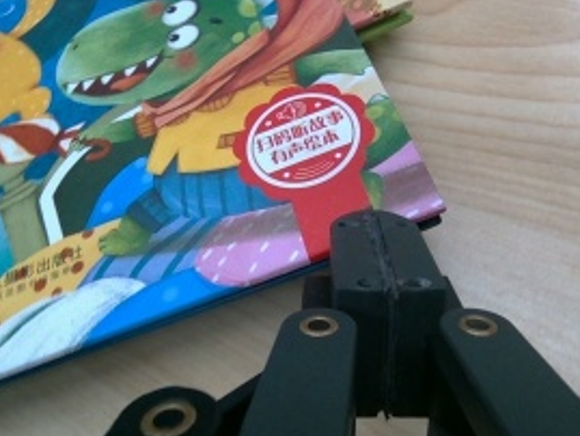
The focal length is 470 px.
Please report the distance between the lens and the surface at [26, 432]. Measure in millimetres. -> Somewhere near 138 mm.
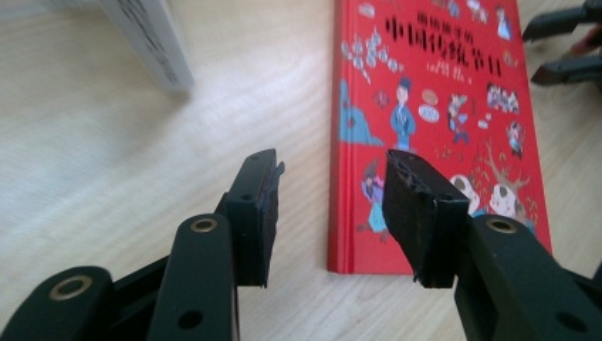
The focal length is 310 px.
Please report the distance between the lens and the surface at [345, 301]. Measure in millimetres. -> Somewhere near 164 mm.
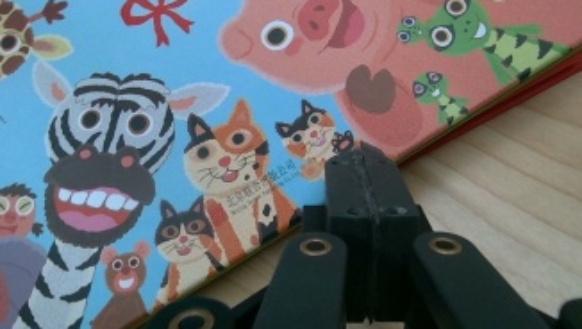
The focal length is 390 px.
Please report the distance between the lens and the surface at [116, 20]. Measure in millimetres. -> Somewhere near 145 mm.
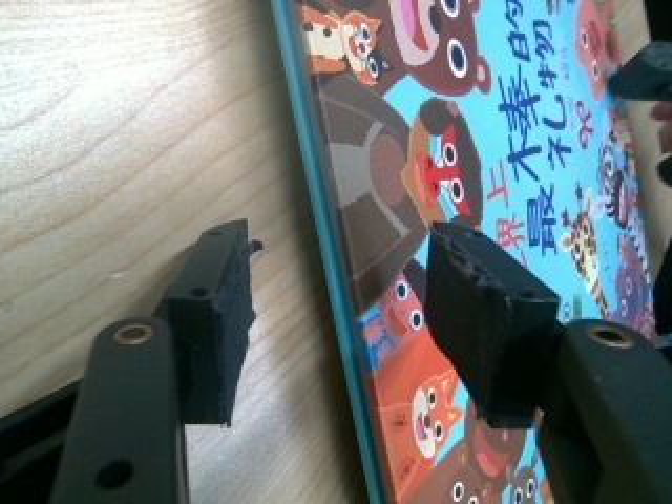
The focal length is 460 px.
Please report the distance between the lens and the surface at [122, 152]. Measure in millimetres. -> Somewhere near 90 mm.
